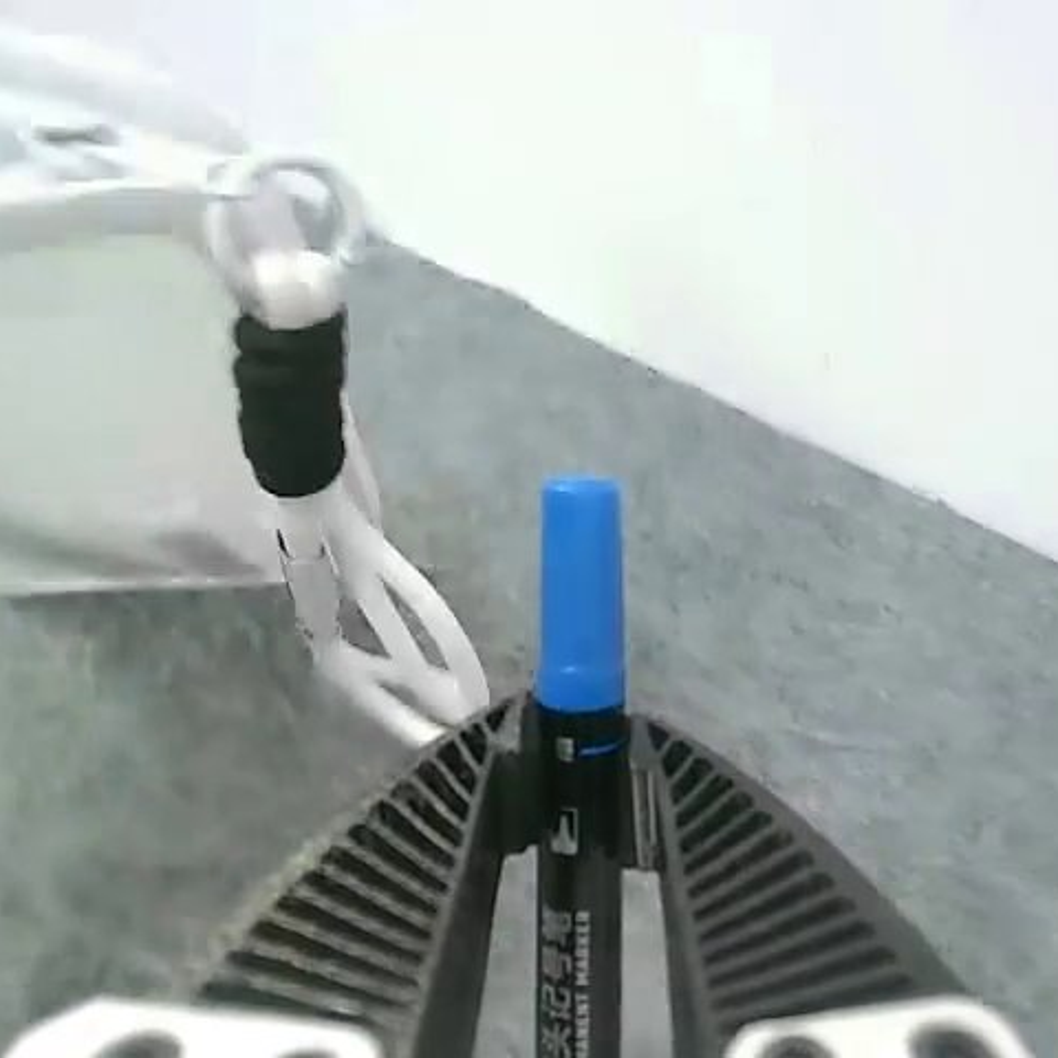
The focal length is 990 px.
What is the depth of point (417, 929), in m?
0.09
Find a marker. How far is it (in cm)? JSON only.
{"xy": [583, 585], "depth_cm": 12.2}
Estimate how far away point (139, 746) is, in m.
0.28
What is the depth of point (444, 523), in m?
0.35
